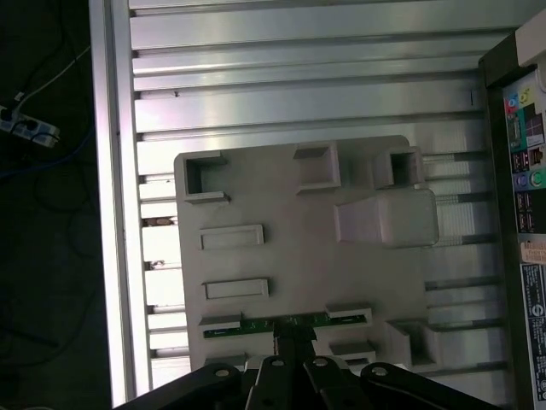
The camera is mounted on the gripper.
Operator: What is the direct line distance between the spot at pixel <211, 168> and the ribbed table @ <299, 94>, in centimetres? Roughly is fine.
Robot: 11 cm
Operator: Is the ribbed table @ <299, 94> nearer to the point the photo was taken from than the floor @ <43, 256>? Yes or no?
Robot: yes
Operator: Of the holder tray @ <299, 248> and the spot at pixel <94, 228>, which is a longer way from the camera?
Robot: the spot at pixel <94, 228>
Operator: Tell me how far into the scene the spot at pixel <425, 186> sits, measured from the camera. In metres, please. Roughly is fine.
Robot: 0.32 m
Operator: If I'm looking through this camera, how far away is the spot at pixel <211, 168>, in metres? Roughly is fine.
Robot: 0.31 m
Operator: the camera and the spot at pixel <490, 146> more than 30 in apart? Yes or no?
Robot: no
